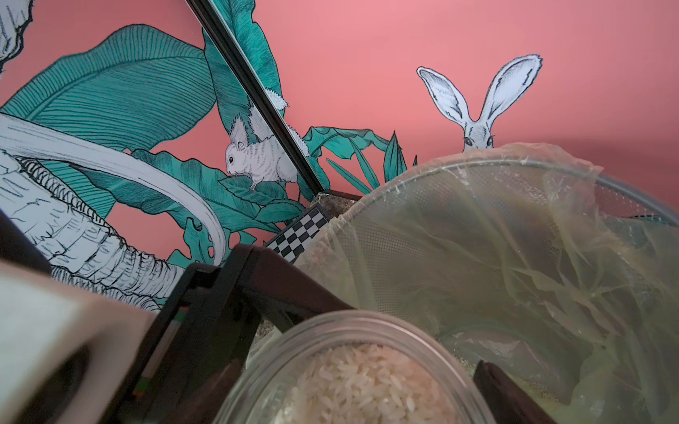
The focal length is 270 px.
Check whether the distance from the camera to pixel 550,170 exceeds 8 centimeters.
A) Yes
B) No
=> A
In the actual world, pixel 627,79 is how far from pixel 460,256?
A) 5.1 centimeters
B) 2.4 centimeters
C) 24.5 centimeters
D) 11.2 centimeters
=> C
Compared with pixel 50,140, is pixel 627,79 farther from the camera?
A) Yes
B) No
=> B
